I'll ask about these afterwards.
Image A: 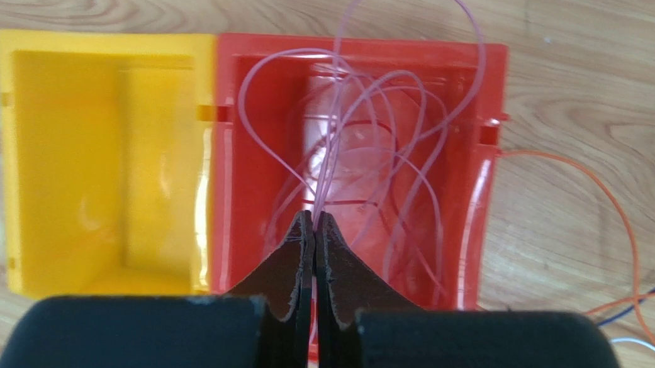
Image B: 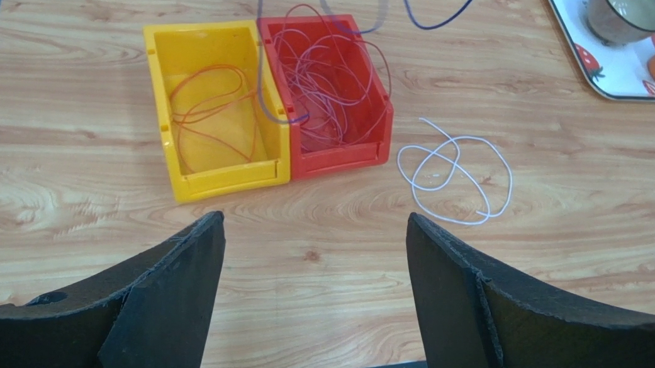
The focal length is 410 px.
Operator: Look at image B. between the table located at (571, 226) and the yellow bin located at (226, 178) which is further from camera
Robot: the table
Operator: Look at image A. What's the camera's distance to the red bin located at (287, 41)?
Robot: 16.8 cm
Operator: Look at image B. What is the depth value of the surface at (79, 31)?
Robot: 47.3 cm
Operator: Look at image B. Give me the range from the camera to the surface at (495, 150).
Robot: 57.3 cm
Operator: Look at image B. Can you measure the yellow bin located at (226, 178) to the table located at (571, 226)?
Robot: 46.0 cm
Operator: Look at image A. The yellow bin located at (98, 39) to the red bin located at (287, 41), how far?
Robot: 9.3 cm
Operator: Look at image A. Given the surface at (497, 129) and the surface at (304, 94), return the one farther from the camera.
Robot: the surface at (304, 94)
